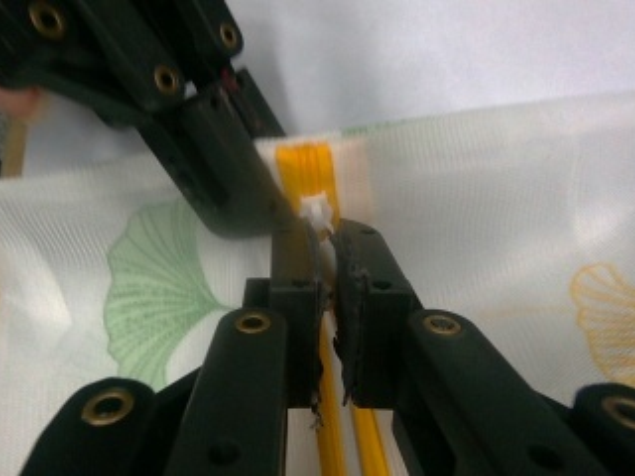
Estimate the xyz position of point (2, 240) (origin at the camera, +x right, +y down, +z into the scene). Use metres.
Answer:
(-0.084, 0.001, 0.108)

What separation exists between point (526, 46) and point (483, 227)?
91 mm

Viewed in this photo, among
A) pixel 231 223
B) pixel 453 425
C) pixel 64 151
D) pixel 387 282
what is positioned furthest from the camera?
pixel 64 151

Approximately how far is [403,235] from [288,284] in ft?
0.16

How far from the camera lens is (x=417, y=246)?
11.5cm

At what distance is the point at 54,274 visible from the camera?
108mm

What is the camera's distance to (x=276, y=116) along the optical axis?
14.7 centimetres

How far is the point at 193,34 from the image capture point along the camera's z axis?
107 millimetres

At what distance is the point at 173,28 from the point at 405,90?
8.2cm

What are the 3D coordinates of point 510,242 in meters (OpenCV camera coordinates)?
(0.050, 0.001, 0.116)

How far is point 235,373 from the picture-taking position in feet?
0.20

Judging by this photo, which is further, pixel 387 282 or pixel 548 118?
pixel 548 118

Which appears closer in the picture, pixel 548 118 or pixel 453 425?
pixel 453 425

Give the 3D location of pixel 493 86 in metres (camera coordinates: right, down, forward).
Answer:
(0.061, -0.053, 0.157)

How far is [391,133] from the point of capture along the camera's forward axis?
11.8cm

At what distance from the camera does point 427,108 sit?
15.1 cm

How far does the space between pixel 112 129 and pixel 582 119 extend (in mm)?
155

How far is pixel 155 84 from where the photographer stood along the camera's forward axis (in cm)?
9.6

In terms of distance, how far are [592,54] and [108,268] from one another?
181mm

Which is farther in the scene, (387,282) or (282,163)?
(282,163)

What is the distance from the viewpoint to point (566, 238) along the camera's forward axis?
0.12m

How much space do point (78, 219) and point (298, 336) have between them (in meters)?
0.07

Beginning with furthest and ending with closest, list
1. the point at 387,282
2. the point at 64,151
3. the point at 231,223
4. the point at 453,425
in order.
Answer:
the point at 64,151 → the point at 231,223 → the point at 387,282 → the point at 453,425
